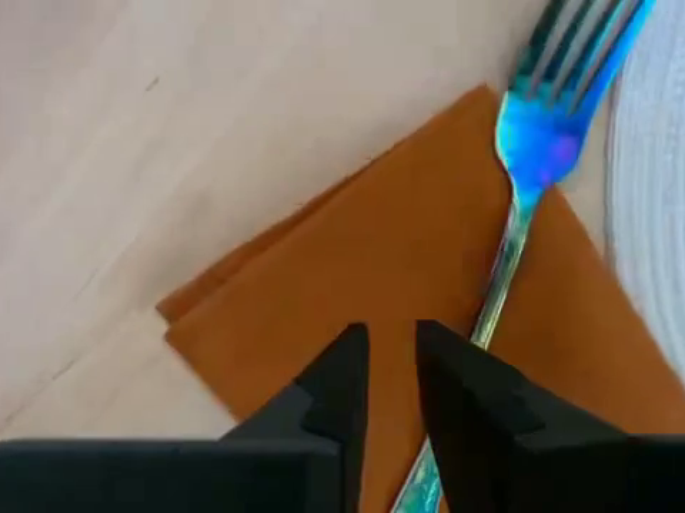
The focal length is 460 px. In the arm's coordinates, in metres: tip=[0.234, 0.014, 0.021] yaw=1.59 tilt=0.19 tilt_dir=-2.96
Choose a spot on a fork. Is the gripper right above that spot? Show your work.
Fork: at (527, 185)
Spot straight below the gripper: (390, 313)
Offset right in the picture: about 0.037 m
Offset up in the picture: about 0.035 m
Picture right, in the arm's axes = (cos(yaw), sin(yaw)) = (cos(1.59), sin(1.59)) = (-0.019, 1.000)
Picture up, in the arm's axes = (-sin(yaw), cos(yaw)) = (-1.000, -0.019)
Move = offset right * picture right + offset up * picture up = 0.037 * (-0.019, 1.000) + 0.035 * (-1.000, -0.019) = (-0.036, 0.036) m
Target = tip + move = (0.234, 0.014) + (-0.036, 0.036) = (0.198, 0.050) m
Length of the move = sqrt((-0.036)^2 + 0.036^2) = 0.051 m
Lined up (within 0.02 m)? 0.051 >= 0.02, so no
